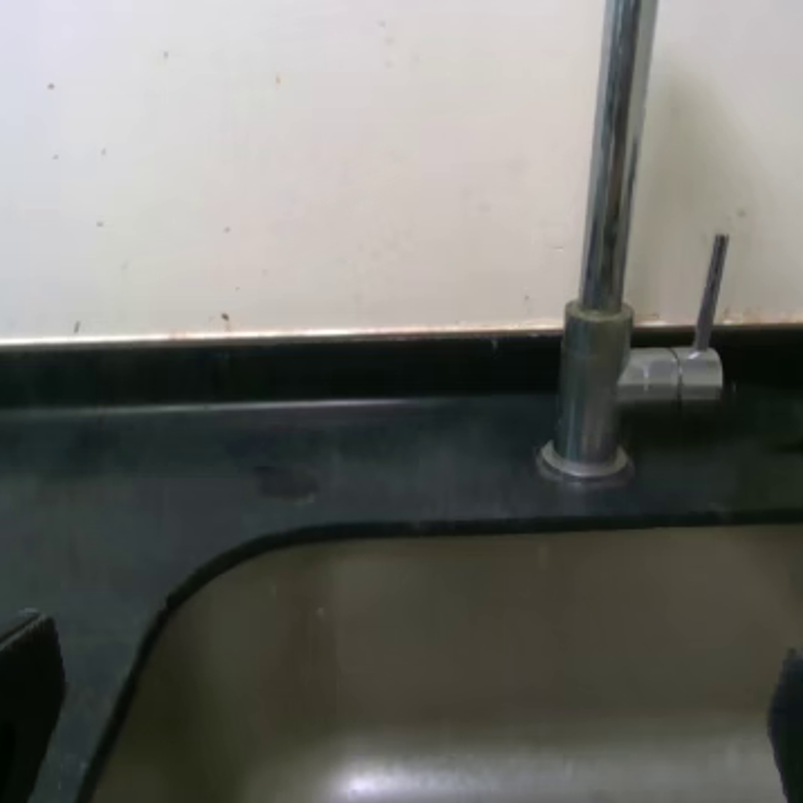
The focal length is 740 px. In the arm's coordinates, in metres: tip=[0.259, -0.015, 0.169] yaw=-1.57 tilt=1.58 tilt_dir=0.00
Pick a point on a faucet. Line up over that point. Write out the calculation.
Faucet: pixel (613, 225)
Spot straight below the gripper: below the picture
Offset right in the picture ≈ 0.089 m
Offset up in the picture ≈ 0.290 m
Picture right, in the arm's axes = (cos(yaw), sin(yaw)) = (cos(-1.57), sin(-1.57)) = (0.001, -1.000)
Picture up, in the arm's axes = (-sin(yaw), cos(yaw)) = (1.000, 0.001)
Move = offset right * picture right + offset up * picture up = 0.089 * (0.001, -1.000) + 0.290 * (1.000, 0.001) = (0.290, -0.089) m
Target = tip + move = (0.259, -0.015) + (0.290, -0.089) = (0.549, -0.104) m
Length of the move = sqrt(0.290^2 + (-0.089)^2) = 0.303 m
Lined up before the move (within 0.02 m)? 0.303 >= 0.02, so no
